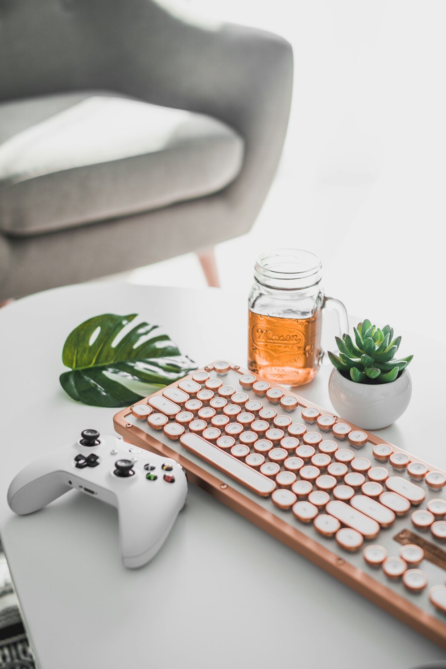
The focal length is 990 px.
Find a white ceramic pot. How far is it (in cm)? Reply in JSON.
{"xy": [369, 400], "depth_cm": 95.9}
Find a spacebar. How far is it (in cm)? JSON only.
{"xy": [229, 464], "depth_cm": 90.0}
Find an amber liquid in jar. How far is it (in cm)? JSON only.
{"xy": [284, 347], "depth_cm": 105.3}
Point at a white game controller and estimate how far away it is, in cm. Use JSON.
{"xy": [112, 484], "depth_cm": 86.5}
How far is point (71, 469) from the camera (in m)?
0.88
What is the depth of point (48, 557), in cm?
84.7
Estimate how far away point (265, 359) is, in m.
1.06
